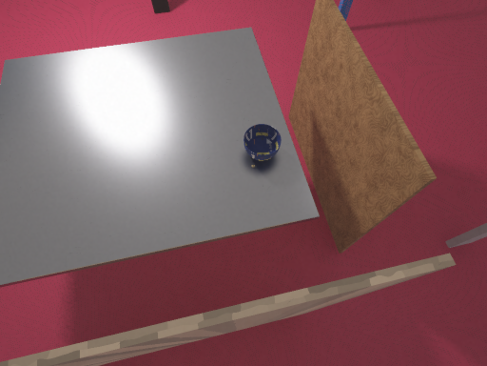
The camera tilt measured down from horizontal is 63°.
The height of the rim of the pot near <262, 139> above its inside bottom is 7 cm.
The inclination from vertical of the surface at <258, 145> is 90°.
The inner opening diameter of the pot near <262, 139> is 14 cm.
